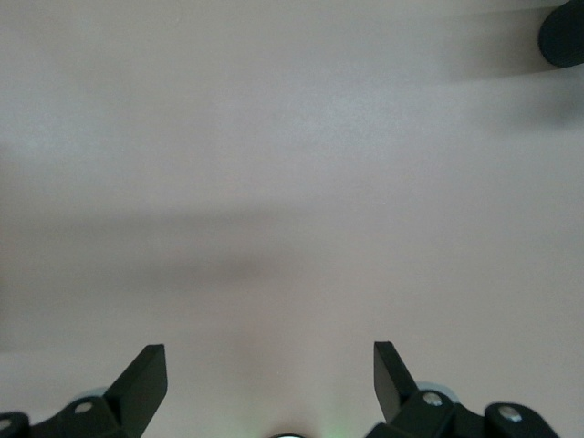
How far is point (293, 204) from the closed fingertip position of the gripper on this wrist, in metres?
0.460

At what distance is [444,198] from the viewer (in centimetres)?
61.2

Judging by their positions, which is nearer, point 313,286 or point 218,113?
point 218,113

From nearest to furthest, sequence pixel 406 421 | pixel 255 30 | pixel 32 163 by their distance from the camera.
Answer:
1. pixel 406 421
2. pixel 255 30
3. pixel 32 163

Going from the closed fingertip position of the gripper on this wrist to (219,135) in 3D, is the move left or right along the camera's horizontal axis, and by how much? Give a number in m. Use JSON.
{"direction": "left", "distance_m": 0.115}

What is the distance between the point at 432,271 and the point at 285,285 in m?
0.268

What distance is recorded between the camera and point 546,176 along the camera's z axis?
1.981ft

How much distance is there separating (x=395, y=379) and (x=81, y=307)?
0.691m

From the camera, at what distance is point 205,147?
598mm

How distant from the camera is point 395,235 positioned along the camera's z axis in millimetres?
624

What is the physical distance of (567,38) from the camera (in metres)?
0.515

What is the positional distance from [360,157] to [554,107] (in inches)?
13.05

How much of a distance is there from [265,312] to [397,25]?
21.16 inches

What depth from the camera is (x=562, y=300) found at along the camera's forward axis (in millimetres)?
644

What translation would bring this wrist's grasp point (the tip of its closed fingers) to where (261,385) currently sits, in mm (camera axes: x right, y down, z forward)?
(-52, 258, 513)

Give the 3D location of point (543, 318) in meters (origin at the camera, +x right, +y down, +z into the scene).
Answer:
(0.463, 0.183, 0.650)

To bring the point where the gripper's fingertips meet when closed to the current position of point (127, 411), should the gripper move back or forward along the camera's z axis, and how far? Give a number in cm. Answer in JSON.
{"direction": "back", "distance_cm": 4.8}

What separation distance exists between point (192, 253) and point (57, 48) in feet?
1.316

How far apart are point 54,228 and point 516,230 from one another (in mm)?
822

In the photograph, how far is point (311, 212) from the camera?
0.617 meters

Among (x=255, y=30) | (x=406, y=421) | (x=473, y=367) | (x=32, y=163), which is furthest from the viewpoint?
(x=473, y=367)

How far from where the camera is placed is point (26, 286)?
0.643 m

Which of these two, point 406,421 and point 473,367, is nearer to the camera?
point 406,421

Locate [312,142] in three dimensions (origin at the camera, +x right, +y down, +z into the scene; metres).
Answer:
(0.031, -0.131, 0.596)

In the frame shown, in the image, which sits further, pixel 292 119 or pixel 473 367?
pixel 473 367

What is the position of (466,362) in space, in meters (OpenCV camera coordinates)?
(0.328, 0.271, 0.667)

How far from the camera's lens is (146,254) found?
0.632 meters
